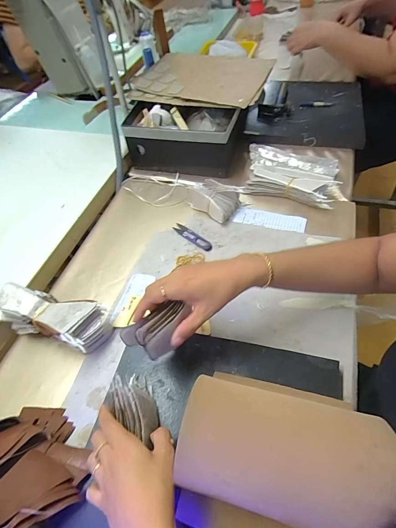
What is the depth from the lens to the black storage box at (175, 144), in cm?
70.3
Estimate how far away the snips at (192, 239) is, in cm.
58.6
